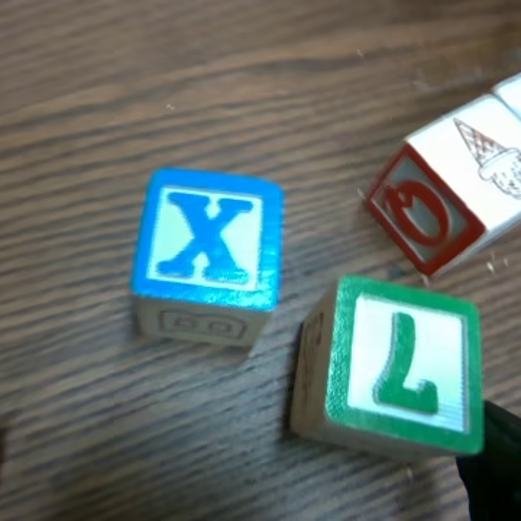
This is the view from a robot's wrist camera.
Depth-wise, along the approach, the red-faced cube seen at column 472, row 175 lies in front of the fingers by 3.6 centimetres.
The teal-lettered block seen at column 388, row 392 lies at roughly 8.7 centimetres from the camera.
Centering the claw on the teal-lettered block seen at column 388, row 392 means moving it 3.4 centimetres to the right and 1.2 centimetres up.
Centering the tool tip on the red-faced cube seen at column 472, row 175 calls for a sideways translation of 6.2 centimetres to the right.
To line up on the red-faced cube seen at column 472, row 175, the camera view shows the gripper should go up.
